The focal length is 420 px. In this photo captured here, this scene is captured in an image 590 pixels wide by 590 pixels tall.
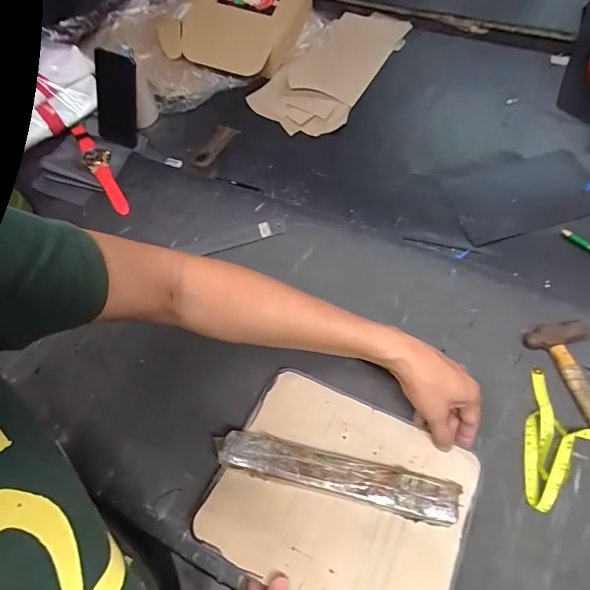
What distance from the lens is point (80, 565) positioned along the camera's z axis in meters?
0.269

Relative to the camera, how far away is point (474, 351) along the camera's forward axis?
1.814ft

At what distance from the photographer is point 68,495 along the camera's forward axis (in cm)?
26.5

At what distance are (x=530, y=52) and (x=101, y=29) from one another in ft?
3.354

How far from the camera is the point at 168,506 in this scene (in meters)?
0.491

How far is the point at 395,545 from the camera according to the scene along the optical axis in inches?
17.42

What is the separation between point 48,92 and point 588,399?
1.073m

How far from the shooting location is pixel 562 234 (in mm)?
652

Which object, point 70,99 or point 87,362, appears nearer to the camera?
point 87,362

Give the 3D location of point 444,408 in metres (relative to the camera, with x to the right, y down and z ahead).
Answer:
(0.157, 0.120, 0.441)

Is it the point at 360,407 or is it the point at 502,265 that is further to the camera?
the point at 502,265

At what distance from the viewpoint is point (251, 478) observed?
0.482 metres

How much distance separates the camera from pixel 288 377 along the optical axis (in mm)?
544

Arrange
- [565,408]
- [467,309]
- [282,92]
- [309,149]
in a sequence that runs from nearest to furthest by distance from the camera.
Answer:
[565,408] → [467,309] → [309,149] → [282,92]

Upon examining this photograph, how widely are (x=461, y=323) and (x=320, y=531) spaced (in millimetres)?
316

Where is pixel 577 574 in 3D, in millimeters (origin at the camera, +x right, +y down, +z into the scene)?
(288, 285, 429)

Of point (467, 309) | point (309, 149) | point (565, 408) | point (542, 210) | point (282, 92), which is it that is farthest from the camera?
point (282, 92)

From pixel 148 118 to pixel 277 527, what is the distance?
32.48 inches

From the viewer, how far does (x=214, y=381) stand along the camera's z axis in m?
0.568

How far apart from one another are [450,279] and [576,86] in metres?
0.584

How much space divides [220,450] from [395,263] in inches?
14.27

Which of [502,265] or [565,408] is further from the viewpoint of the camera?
[502,265]

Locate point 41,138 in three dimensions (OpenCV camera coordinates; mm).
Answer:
(-517, -320, 857)
